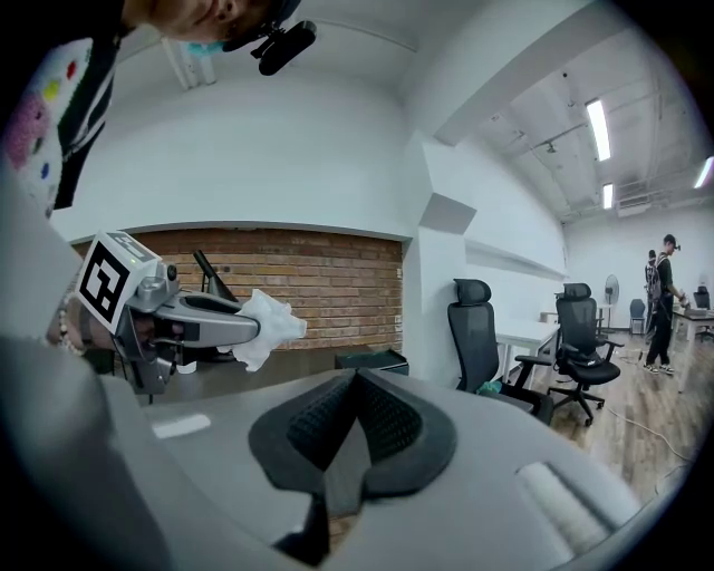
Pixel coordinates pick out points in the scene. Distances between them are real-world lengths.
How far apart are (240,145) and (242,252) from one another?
660 mm

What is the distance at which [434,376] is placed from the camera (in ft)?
3.100

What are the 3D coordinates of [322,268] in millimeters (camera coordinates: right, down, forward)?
(-202, -107, 966)

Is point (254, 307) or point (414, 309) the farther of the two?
point (414, 309)

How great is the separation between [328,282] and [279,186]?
598 millimetres

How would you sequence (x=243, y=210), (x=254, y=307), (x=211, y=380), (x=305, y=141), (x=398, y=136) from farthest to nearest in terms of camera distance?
(x=398, y=136)
(x=305, y=141)
(x=243, y=210)
(x=211, y=380)
(x=254, y=307)

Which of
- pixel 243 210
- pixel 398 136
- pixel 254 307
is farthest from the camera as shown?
pixel 398 136

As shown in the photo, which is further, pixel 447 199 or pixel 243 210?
pixel 447 199

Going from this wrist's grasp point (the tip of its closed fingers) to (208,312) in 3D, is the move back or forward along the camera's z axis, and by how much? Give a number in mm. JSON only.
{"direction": "forward", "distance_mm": 26}

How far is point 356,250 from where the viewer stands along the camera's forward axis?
1034 millimetres

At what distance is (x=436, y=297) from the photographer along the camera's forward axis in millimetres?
968

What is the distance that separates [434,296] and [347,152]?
1.055m

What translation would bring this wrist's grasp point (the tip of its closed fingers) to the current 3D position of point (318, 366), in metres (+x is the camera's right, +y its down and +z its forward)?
(-0.166, 0.300, 0.589)

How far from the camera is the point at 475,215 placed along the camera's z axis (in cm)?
123.9

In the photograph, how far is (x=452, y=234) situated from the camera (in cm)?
104.4

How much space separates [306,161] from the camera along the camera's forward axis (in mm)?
824

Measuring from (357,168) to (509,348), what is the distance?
2442mm

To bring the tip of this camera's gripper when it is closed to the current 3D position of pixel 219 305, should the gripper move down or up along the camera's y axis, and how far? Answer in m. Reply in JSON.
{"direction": "up", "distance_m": 0.030}

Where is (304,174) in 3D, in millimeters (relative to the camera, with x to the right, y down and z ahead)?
(-299, -626, 818)

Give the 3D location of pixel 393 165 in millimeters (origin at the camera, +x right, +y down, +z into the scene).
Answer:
(245, -836, 1007)

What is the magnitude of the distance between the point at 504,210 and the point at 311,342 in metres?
2.365

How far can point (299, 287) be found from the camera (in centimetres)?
92.1

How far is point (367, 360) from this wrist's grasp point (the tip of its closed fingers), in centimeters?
55.3

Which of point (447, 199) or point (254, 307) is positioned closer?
point (254, 307)

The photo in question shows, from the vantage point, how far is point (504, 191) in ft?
5.094

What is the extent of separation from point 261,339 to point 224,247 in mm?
931

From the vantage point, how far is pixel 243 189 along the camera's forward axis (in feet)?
2.342
